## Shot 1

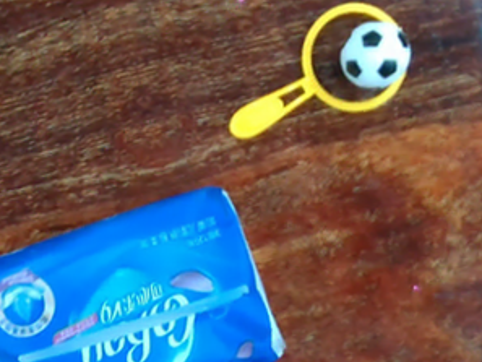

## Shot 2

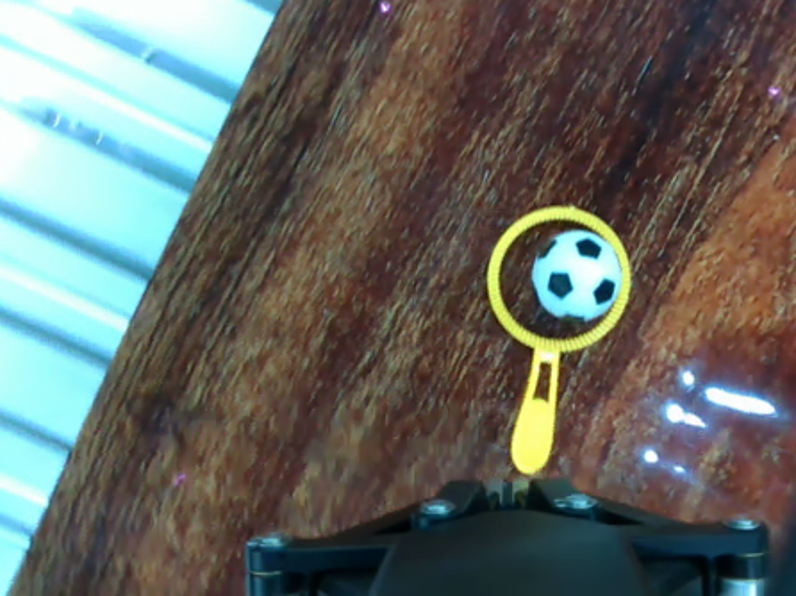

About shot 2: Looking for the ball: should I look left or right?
Right
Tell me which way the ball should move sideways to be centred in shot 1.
Left
